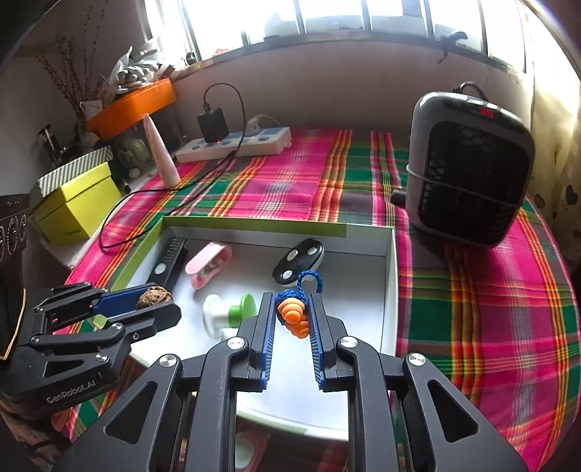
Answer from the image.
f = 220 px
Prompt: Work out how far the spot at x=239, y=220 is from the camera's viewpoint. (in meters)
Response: I'd estimate 0.197 m.

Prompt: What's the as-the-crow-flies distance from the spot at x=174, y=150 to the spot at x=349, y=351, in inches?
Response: About 25.5 in apart.

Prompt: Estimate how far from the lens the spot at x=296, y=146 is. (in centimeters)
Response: Maybe 37.0 cm.

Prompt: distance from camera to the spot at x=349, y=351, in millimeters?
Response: Close to 73 mm.

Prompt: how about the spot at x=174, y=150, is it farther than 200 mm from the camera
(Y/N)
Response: Y

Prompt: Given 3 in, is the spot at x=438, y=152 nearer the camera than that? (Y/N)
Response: N

